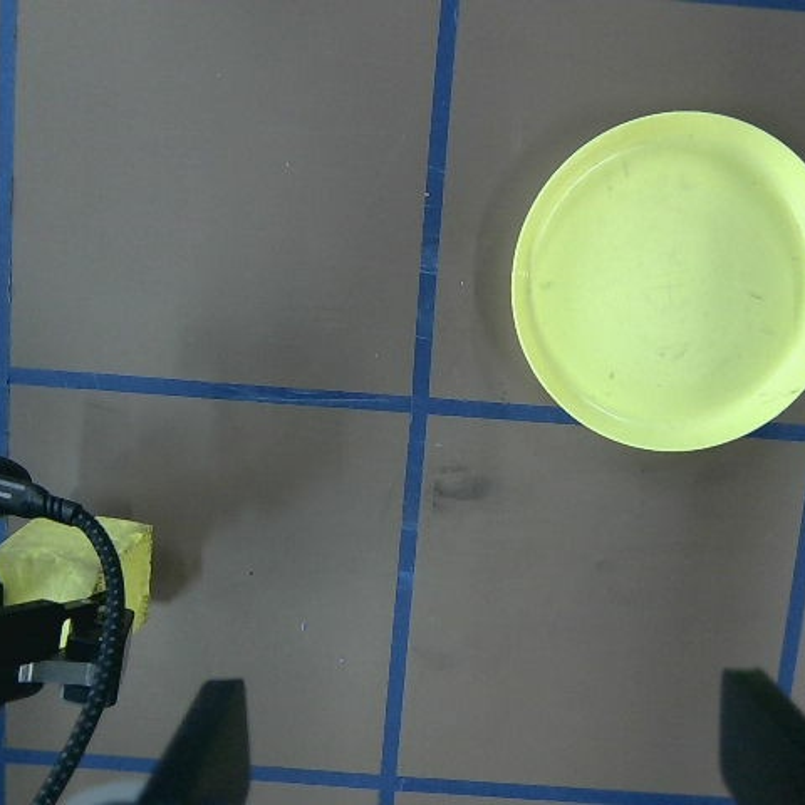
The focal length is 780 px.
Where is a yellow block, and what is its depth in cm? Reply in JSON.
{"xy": [49, 560], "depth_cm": 37.5}
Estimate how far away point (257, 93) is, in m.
0.431
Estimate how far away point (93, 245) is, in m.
0.442
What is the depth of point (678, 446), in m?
0.441
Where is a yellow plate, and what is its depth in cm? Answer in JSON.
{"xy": [678, 264], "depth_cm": 44.1}
